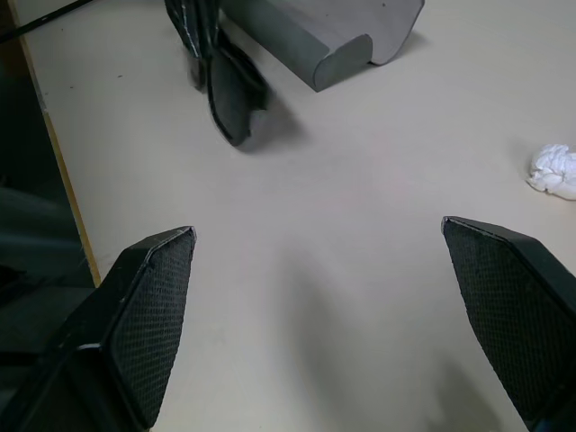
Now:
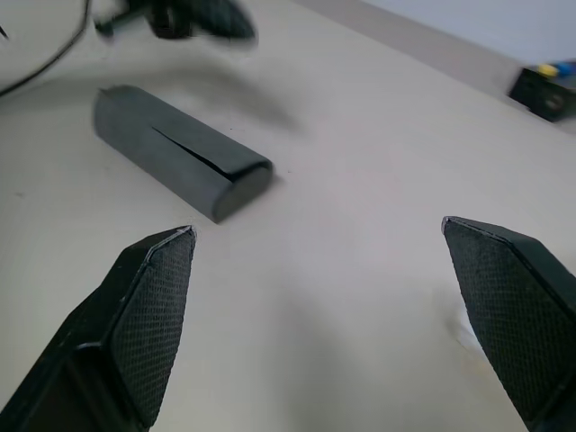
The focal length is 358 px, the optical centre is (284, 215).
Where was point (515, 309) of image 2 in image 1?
on the gripper
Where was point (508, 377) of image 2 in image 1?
on the gripper
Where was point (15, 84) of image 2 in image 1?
out of view
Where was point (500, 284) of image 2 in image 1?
on the gripper
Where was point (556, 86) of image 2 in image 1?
out of view
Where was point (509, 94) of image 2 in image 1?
out of view
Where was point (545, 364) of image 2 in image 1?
on the gripper
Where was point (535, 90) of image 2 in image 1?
out of view
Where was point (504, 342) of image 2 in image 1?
on the gripper
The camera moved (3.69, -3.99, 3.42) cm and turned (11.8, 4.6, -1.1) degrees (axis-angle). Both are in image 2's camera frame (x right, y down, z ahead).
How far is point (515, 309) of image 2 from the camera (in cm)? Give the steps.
Same point in image 1: it moves with the camera, so can't triangulate
Depth by eye ≈ 7.0 cm
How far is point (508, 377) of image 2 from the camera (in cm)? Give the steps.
Same point in image 1: it moves with the camera, so can't triangulate
Depth by eye ≈ 7.2 cm
